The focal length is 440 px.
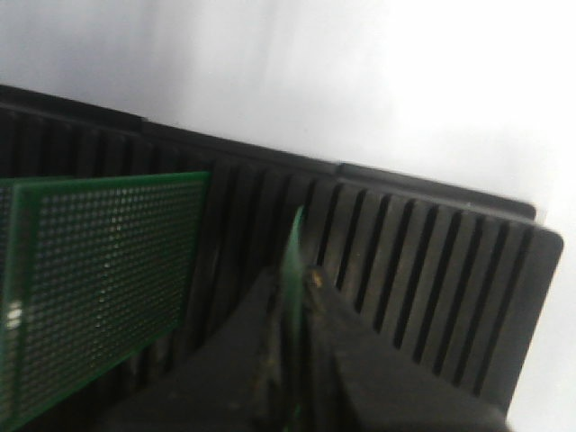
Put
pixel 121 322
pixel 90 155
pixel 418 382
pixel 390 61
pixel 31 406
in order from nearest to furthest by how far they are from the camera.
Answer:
1. pixel 418 382
2. pixel 31 406
3. pixel 121 322
4. pixel 90 155
5. pixel 390 61

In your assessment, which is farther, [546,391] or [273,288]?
[546,391]

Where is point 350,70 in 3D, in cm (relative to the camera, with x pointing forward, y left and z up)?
(19.6, -2.7, 5.6)

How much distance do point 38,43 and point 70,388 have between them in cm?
14.4

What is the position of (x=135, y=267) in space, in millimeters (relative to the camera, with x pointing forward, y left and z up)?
(134, 46, -22)

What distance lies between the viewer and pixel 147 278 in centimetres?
14.1

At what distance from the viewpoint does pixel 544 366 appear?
211 mm

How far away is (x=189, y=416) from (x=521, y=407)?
214mm

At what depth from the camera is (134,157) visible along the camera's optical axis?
161 millimetres

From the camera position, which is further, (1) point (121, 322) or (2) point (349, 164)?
(2) point (349, 164)

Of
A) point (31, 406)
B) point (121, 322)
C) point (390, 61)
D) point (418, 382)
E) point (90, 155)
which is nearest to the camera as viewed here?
point (418, 382)

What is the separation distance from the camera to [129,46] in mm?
192

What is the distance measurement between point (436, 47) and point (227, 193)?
11.5 centimetres

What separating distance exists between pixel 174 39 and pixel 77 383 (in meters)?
0.14

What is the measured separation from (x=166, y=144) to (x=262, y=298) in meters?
0.08

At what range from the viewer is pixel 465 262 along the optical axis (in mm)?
171

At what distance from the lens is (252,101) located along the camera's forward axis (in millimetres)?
196

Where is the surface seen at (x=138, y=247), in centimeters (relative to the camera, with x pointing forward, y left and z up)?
(13.3, 4.5, -1.5)

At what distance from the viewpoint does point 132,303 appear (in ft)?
0.45

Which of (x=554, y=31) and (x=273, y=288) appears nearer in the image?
(x=273, y=288)

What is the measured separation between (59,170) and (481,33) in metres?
0.18

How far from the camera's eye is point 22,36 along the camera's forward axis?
189 millimetres

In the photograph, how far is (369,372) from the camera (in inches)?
2.70
